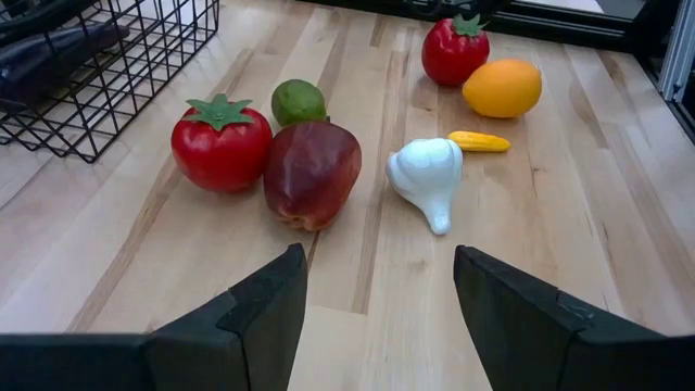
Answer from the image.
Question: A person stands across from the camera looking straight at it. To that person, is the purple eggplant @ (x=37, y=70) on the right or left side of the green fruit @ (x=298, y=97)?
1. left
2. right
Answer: 2. right

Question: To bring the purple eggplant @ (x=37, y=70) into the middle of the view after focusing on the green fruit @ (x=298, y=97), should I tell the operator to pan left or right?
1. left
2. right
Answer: 1. left

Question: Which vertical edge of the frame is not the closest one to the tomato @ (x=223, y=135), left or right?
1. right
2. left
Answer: 1. right

